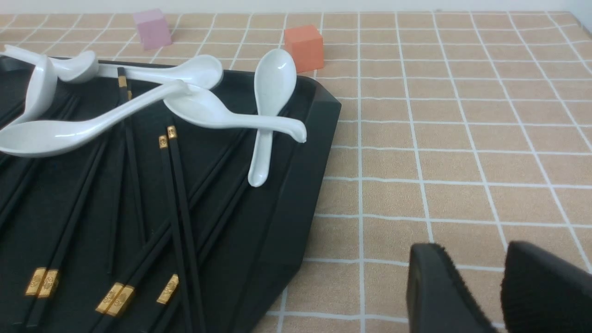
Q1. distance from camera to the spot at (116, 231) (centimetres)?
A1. about 31.4 centimetres

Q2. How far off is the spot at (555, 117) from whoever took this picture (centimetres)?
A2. about 37.9 centimetres

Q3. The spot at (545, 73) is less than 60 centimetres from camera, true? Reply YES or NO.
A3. YES

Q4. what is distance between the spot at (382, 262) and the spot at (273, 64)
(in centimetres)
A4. about 24.4 centimetres

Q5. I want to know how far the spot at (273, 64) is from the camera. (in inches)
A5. about 17.0 inches

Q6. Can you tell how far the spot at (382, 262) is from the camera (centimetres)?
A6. about 27.9 centimetres

